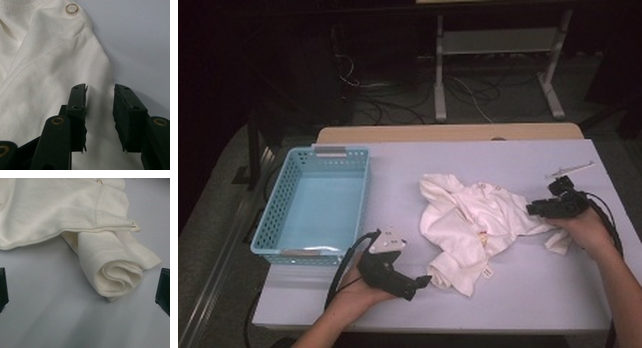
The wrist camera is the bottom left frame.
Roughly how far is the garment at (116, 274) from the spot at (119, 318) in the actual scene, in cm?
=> About 4.2 cm apart.
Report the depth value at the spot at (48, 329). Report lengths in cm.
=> Approximately 12.6 cm.
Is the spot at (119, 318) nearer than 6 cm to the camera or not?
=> no
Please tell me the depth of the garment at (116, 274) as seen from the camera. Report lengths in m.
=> Looks like 0.141 m.
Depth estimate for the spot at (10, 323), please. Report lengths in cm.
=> Roughly 12.2 cm from the viewpoint.
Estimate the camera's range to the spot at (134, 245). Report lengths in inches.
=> 7.9 in from the camera.
